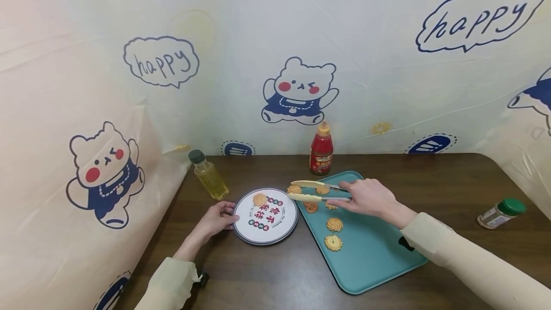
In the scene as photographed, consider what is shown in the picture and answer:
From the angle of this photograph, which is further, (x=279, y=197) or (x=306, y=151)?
(x=306, y=151)

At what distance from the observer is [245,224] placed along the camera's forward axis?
54.1 cm

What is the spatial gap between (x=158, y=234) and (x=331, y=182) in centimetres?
50.2

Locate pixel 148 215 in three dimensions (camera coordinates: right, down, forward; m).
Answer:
(-0.321, 0.161, 0.482)

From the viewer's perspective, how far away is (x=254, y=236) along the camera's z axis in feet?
1.687

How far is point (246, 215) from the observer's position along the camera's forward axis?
0.561 metres

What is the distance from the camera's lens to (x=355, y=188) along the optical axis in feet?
1.471

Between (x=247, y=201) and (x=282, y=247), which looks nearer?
(x=282, y=247)

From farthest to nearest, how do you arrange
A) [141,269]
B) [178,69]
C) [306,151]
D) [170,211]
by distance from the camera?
[306,151] > [170,211] > [141,269] > [178,69]

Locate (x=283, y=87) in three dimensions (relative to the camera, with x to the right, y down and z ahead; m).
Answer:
(0.002, -0.181, 0.492)

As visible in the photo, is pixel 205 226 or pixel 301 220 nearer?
pixel 205 226

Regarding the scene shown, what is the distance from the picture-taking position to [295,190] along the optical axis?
0.554 metres

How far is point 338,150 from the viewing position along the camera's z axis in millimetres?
694

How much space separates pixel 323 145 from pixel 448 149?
43.6 cm

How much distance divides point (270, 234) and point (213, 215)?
0.495 ft

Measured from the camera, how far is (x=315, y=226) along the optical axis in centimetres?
52.1

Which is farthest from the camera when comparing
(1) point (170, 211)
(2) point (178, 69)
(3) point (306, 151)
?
(3) point (306, 151)

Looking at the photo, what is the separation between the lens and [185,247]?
40.4cm

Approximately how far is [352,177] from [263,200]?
0.278m

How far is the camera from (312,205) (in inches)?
22.16

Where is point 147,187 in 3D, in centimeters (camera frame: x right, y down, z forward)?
(-35.2, 9.4, 52.5)

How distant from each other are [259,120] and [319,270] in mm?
442

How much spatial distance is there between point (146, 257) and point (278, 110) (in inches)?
20.85
